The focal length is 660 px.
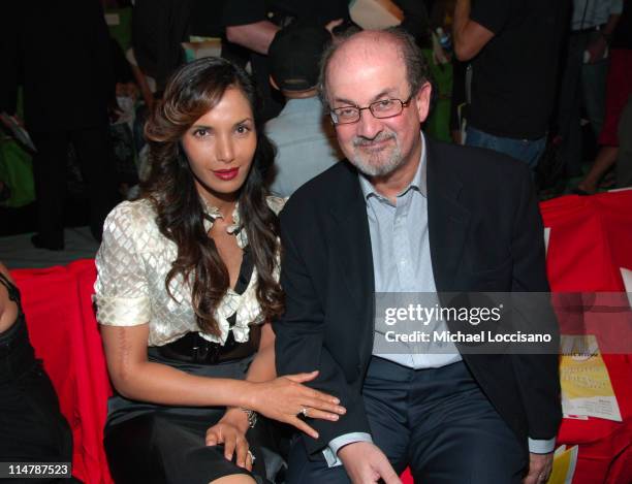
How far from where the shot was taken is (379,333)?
6.10 ft

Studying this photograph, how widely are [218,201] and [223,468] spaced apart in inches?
30.0

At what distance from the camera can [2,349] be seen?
166 cm

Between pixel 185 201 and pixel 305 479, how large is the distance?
2.72 feet

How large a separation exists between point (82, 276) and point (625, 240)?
1992 mm

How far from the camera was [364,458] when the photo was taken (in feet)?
5.52

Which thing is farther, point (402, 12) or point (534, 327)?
point (402, 12)

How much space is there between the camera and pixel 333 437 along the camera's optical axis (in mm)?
1728

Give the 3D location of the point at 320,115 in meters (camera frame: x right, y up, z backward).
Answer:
(0.02, 0.47, -2.42)

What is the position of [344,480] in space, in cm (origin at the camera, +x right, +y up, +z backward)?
(8, -63, -173)

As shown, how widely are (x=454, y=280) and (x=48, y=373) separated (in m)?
1.28

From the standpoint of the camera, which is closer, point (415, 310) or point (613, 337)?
point (415, 310)

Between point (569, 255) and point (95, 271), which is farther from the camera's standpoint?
point (569, 255)

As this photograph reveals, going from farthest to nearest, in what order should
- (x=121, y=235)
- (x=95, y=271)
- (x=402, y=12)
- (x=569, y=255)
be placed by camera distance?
(x=402, y=12) > (x=569, y=255) > (x=95, y=271) > (x=121, y=235)

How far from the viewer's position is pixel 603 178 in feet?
17.8

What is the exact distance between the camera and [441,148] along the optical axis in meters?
1.87

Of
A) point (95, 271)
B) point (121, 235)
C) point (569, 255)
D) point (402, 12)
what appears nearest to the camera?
point (121, 235)

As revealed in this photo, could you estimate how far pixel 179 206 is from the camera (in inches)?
72.6

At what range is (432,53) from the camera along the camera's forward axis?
5.75 m

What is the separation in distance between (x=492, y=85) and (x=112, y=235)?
1.98 metres

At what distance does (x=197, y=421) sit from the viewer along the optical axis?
71.6 inches

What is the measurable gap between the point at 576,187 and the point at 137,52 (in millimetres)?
3373

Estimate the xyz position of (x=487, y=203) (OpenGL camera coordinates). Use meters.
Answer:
(0.46, 0.10, -1.76)
